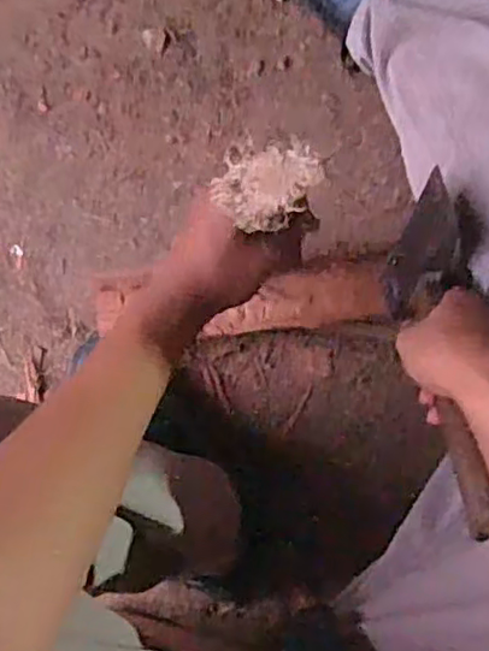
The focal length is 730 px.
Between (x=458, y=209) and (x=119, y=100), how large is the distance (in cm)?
38.4

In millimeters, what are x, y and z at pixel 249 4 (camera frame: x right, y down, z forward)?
(3, -339, 794)

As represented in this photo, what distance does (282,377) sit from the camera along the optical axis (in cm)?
73.5

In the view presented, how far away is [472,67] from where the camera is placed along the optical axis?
641 millimetres

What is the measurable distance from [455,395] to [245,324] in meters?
0.243

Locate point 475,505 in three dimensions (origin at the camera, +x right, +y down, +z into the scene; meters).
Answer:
(0.141, 0.112, 0.457)

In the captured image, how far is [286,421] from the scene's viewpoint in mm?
734

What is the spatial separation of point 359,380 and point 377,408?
32 mm

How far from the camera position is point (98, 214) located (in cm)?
77.0

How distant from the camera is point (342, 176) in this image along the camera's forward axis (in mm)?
762

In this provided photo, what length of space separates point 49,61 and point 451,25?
41.8 centimetres

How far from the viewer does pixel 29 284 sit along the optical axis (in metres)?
0.759

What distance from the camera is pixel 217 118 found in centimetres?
78.2

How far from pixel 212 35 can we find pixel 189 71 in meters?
0.046

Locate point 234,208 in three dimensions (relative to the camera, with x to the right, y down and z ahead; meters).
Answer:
(-0.008, -0.072, 0.462)

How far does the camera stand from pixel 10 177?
0.786 meters

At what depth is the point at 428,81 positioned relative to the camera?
25.98 inches
